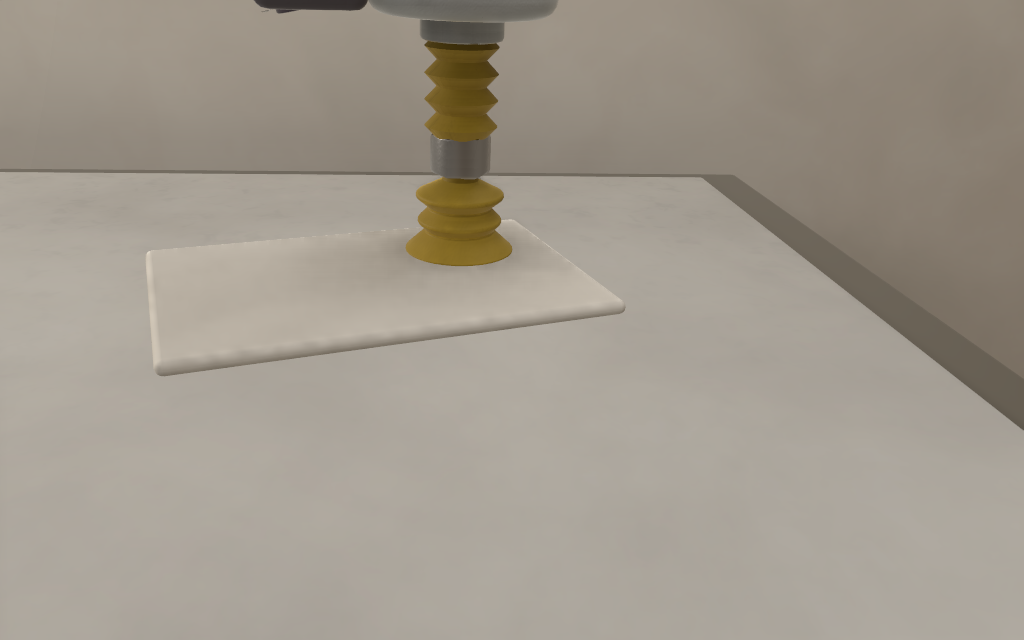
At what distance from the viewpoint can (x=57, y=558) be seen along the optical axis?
0.490 metres

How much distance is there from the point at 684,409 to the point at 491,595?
26.3 centimetres

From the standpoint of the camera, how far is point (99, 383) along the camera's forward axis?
67.9cm

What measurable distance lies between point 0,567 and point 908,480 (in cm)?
57.6

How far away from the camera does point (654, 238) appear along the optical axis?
107.4 cm

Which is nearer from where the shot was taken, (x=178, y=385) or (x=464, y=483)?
(x=464, y=483)

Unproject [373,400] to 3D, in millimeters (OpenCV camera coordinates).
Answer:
(-108, 63, 671)

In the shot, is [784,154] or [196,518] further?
[784,154]

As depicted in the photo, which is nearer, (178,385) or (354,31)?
(178,385)

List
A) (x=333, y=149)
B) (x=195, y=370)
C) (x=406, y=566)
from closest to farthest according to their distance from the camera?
(x=195, y=370), (x=406, y=566), (x=333, y=149)

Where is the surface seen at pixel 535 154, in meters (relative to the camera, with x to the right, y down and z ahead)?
(0.041, -0.292, 1.511)

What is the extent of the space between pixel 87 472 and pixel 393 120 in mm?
995

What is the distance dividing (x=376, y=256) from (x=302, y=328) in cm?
4.1

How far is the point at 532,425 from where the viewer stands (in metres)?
0.646

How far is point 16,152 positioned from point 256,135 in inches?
15.18

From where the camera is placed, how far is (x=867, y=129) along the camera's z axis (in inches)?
61.74

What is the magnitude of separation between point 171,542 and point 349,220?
640 millimetres

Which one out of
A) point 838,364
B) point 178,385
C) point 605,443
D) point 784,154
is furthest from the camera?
point 784,154

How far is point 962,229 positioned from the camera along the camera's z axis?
1.676 m

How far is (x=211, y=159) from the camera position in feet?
4.745

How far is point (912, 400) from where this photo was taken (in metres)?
0.706

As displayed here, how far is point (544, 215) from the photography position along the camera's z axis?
1146 mm

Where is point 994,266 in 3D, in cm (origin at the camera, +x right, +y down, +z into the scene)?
(96.7, -10.7, 171.9)
